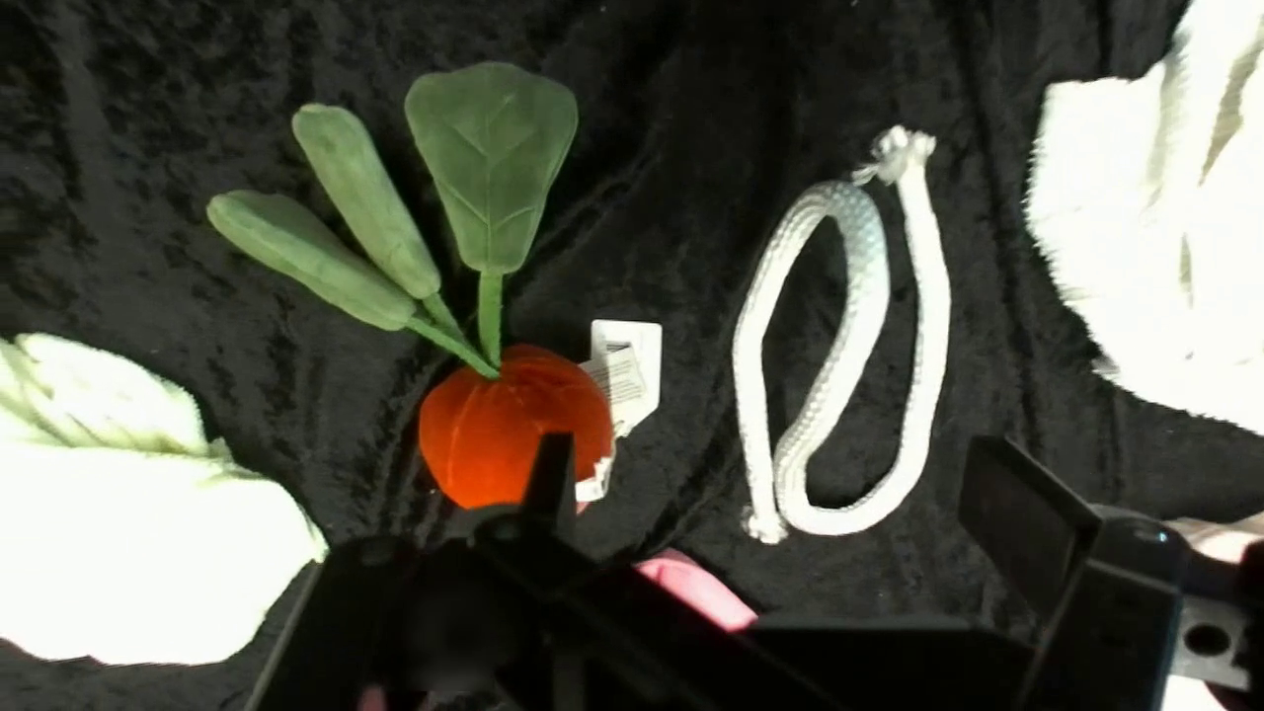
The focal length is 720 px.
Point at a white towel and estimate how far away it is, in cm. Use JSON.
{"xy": [160, 544], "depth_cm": 30.9}
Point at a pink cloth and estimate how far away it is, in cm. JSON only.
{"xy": [677, 564], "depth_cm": 38.5}
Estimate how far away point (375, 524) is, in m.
0.365
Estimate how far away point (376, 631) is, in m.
0.091
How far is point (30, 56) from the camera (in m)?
0.266
